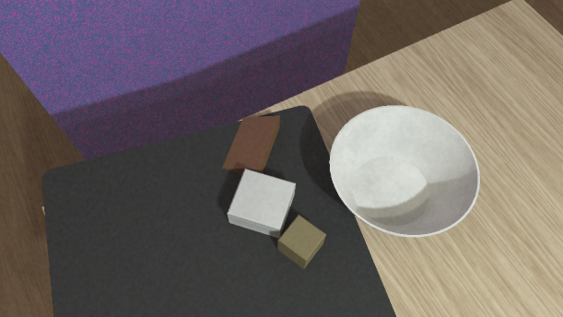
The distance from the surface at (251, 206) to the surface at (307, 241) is 3 in.
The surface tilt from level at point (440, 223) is 64°.
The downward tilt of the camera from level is 61°.
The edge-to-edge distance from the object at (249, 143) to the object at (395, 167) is 3 in.
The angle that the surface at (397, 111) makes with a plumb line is 21°.
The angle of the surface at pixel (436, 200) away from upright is 33°.
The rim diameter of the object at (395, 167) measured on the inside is 6 in.
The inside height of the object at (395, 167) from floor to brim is 2 in.
